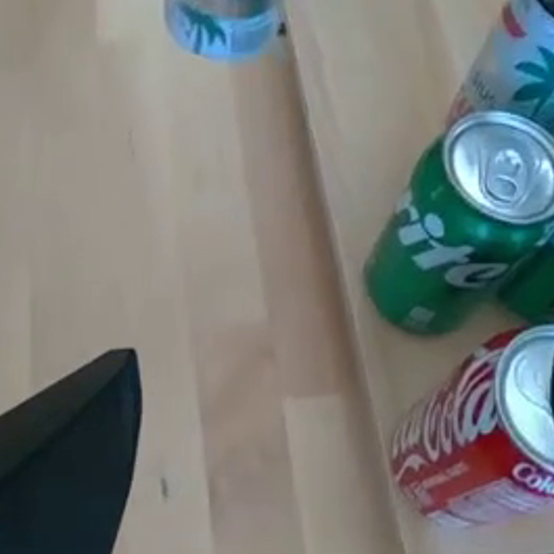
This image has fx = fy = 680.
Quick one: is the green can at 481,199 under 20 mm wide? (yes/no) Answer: No
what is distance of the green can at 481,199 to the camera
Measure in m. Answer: Around 0.273 m.
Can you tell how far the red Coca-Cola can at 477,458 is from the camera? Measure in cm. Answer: Roughly 24.6 cm.
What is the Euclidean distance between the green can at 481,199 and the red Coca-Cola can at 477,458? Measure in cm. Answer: Roughly 10.1 cm.
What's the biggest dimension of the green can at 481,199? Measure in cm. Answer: I'd say 12.4 cm.
